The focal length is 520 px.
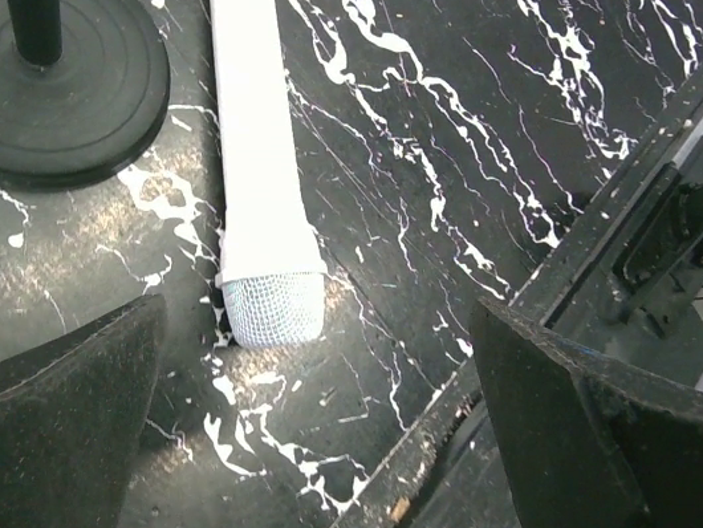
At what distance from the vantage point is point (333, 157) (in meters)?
0.287

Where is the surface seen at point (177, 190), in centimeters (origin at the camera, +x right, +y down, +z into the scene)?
(-8.4, -3.5, 24.4)

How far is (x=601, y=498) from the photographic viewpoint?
0.279 feet

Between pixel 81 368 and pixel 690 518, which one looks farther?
pixel 81 368

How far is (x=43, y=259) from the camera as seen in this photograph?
21.3 centimetres

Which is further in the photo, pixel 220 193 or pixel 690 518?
pixel 220 193

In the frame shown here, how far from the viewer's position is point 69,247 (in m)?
0.219

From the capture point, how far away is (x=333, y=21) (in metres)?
0.299

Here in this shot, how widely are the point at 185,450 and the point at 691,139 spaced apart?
18.86 inches

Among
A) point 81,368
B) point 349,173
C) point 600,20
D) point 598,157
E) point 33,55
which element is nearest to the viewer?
point 81,368

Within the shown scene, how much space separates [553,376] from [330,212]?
19.3cm

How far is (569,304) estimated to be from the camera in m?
0.363

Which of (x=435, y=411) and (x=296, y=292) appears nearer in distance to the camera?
(x=296, y=292)

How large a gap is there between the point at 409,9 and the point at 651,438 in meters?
0.316

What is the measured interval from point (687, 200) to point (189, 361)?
15.33 inches

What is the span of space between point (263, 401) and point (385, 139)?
162 millimetres

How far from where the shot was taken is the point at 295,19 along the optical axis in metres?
0.288

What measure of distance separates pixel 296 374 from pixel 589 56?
1.108 feet

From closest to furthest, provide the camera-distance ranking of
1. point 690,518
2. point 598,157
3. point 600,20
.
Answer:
1. point 690,518
2. point 598,157
3. point 600,20

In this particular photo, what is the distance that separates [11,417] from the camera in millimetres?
75

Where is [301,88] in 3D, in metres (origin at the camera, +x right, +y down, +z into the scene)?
(-0.028, -0.097, 0.283)

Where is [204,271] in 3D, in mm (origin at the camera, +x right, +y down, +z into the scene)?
(-70, 3, 245)

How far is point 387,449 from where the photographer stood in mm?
278
